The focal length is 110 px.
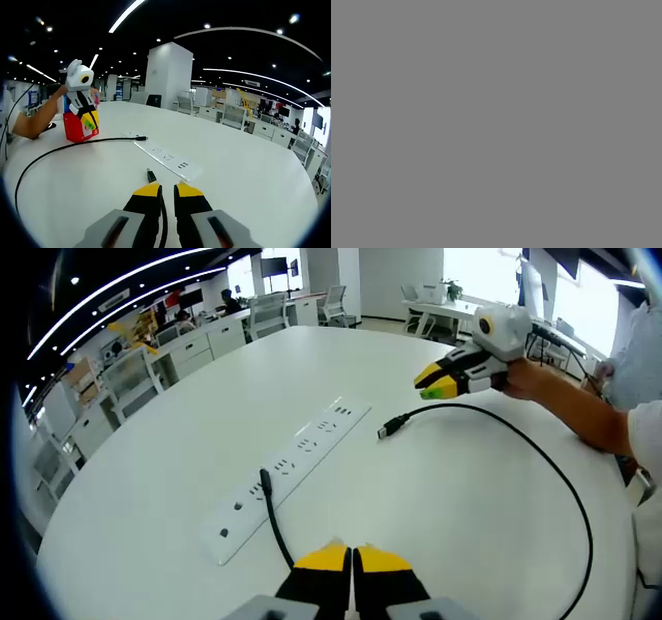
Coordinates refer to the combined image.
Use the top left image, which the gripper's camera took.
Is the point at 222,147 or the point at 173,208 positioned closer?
the point at 173,208

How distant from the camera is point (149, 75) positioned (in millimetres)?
3084

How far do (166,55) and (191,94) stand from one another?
1.383 m

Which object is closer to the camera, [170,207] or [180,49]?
[170,207]

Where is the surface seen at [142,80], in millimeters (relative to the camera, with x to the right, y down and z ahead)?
(-1192, -2493, 4879)

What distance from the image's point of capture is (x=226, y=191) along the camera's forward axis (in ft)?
0.512

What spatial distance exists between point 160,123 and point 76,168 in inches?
17.27

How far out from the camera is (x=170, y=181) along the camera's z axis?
7.18 inches

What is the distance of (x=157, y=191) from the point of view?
8.5 centimetres

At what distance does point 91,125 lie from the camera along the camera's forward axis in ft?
0.742

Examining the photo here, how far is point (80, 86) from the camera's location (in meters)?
0.209

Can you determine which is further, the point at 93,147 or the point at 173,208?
the point at 93,147

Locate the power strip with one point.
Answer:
(168, 155)

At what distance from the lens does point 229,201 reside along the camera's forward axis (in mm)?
134

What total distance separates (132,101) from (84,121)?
1641mm

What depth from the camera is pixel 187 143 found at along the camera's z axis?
1.166 feet

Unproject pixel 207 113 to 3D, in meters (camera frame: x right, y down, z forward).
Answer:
(0.829, -0.344, 2.088)

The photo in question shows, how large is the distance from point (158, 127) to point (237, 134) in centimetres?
44.5
